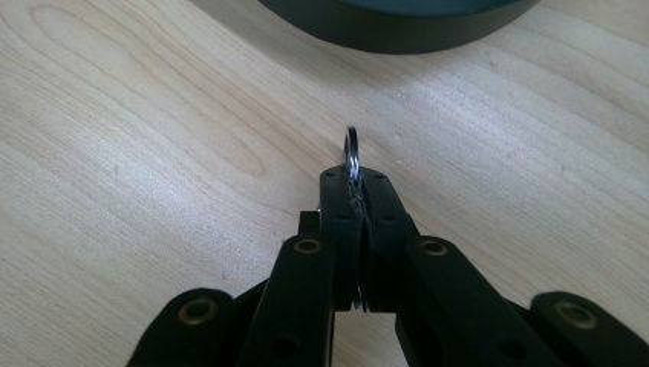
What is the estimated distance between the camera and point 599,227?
4.83 inches

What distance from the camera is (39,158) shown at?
12.4 cm

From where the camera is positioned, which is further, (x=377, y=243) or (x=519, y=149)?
(x=519, y=149)

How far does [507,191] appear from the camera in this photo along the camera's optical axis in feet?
0.40

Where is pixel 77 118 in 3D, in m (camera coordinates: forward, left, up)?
(0.123, 0.092, 0.024)

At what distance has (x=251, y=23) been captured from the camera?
0.402 feet

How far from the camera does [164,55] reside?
0.403 ft

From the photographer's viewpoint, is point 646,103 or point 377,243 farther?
point 646,103

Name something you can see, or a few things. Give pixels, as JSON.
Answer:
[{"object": "thin metal ring", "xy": [349, 146]}]

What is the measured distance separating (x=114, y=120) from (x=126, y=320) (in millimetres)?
76

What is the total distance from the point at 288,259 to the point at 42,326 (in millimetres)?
120

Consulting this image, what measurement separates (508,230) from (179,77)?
135 millimetres

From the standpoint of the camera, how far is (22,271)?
0.12 m

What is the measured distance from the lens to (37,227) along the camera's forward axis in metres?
0.12

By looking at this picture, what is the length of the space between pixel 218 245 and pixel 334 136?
5.9cm

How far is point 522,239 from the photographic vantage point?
0.12 meters

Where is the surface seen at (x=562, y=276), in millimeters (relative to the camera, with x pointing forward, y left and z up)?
(123, -89, -35)
